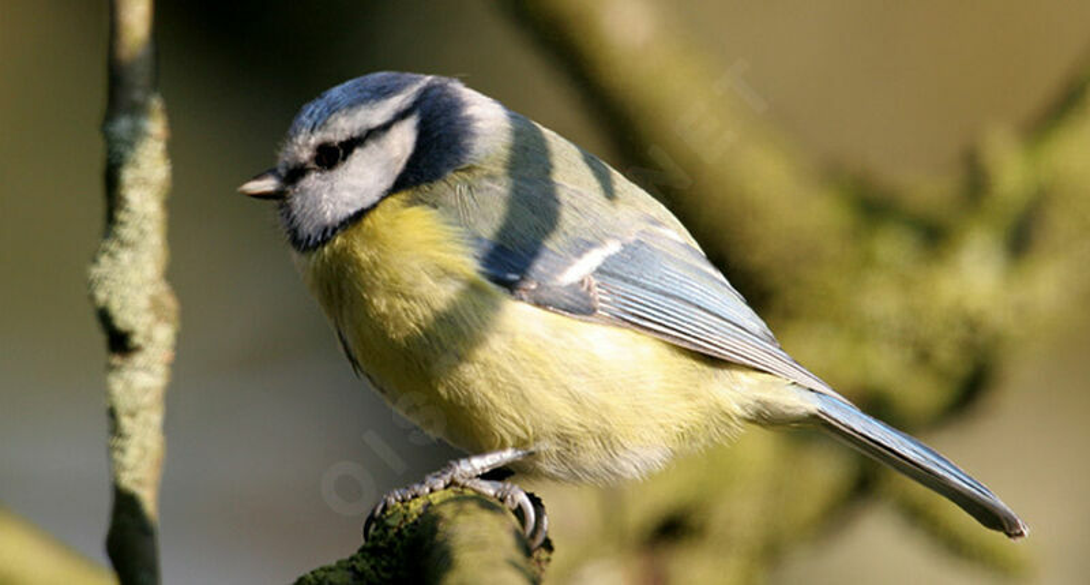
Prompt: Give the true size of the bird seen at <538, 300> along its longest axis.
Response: Approx. 10.5 cm.

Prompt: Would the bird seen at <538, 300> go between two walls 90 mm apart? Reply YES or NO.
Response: YES.

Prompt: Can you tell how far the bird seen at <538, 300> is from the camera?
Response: Approx. 22.4 cm.

